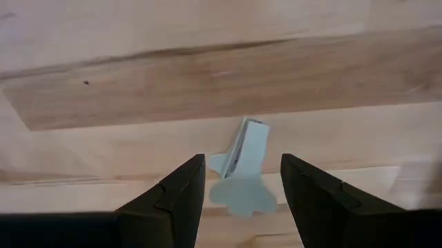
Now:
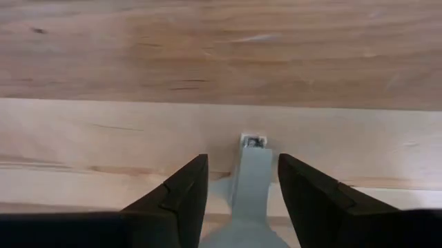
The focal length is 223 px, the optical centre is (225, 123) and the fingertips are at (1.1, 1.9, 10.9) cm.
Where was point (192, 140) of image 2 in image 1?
[196, 146]
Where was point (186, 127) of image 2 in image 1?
[192, 137]
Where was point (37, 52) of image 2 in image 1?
[83, 96]
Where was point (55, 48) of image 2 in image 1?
[96, 92]
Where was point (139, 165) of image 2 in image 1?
[154, 172]
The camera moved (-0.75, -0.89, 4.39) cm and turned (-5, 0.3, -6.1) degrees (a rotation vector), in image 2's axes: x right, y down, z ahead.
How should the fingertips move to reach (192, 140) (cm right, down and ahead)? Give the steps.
In image 1: (196, 146)
Lens distortion: small
Without the rotation = (196, 146) rotated by (5, -0.3, 6.1) degrees = (194, 123)
Disparity in y = 123 - 140 = -17 px
Pixels from centre = 123 - 123 = 0 px
Depth = (focal length * move down - pixels from centre * move ahead) / disparity = (223 * (-0.89) - 0 * 4.39) / (-17) = (-198.47 - 0) / (-17) = -198.47 / (-17) = 11.7 cm
Right of the camera = (x - centre x) * depth / focal length = (192 - 225) * 11.7 / 223 = -1.7 cm
Down from the camera = (y - centre y) * depth / focal length = (140 - 123) * 11.7 / 223 = 0.9 cm
Offset = (right, down, depth) - fingertips = (-1.7, 0.9, 11.7) - (1.1, 1.9, 10.9) = (-2.8, -1.0, 0.8) cm
Between the fingers? maybe
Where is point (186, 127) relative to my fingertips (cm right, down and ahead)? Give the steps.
In image 1: (192, 137)
Lens distortion: small
Without the rotation = (192, 137) rotated by (5, -0.3, 6.1) degrees = (191, 114)
Disparity in y = 114 - 127 = -13 px
Pixels from centre = 114 - 123 = -9 px
Depth = (focal length * move down - pixels from centre * move ahead) / disparity = (223 * (-0.89) - (-9) * 4.39) / (-13) = (-198.47 - (-39.51)) / (-13) = -158.96 / (-13) = 12.2 cm
Right of the camera = (x - centre x) * depth / focal length = (186 - 225) * 12.2 / 223 = -2.1 cm
Down from the camera = (y - centre y) * depth / focal length = (127 - 123) * 12.2 / 223 = 0.2 cm
Offset = (right, down, depth) - fingertips = (-2.1, 0.2, 12.2) - (1.1, 1.9, 10.9) = (-3.2, -1.7, 1.3) cm
Between the fingers? no
